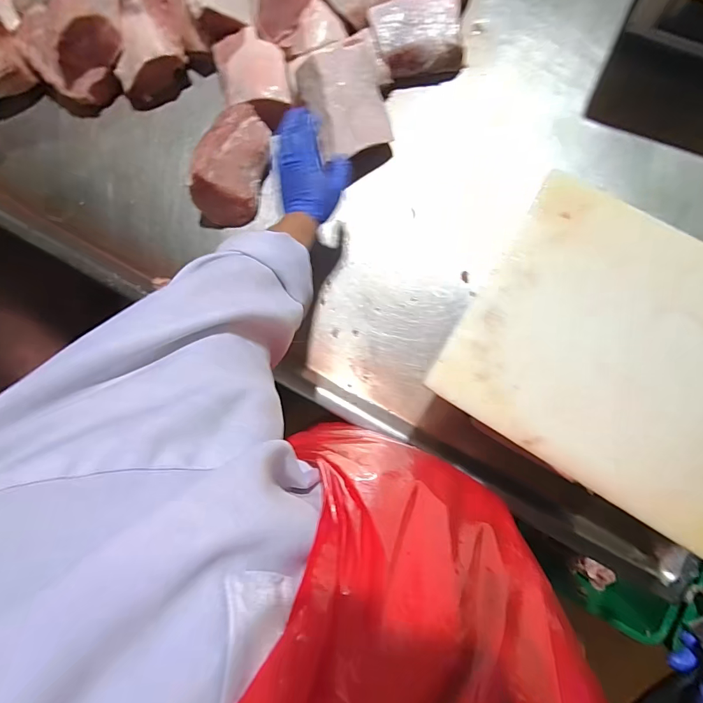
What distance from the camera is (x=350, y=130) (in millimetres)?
622

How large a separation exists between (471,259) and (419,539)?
497 mm

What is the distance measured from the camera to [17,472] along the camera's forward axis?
16.0 centimetres

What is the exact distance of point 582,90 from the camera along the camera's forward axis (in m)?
0.644

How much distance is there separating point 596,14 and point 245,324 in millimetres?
798

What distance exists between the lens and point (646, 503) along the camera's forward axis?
42.3 cm

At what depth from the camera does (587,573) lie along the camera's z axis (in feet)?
3.474

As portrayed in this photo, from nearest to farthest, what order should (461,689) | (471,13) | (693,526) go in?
(461,689)
(693,526)
(471,13)

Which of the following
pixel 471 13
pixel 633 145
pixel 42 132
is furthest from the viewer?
pixel 42 132

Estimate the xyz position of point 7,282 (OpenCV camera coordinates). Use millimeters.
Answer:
(-874, -176, 1018)

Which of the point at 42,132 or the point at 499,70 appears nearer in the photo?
the point at 499,70

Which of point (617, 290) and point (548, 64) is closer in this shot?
point (617, 290)

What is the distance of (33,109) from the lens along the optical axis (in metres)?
0.772

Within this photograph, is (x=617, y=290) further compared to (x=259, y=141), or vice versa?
(x=259, y=141)

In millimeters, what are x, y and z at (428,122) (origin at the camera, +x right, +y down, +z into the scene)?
(135, -400, 687)

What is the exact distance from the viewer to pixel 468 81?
26.74 inches

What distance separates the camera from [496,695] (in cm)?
20.1

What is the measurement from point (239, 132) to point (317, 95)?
0.449ft

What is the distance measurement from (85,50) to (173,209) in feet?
0.984

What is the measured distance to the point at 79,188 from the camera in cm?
75.2

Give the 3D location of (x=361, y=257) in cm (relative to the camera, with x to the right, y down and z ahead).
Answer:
(1.6, -15.8, 66.8)

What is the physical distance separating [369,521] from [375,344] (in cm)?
44.2

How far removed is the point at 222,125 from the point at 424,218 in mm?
359
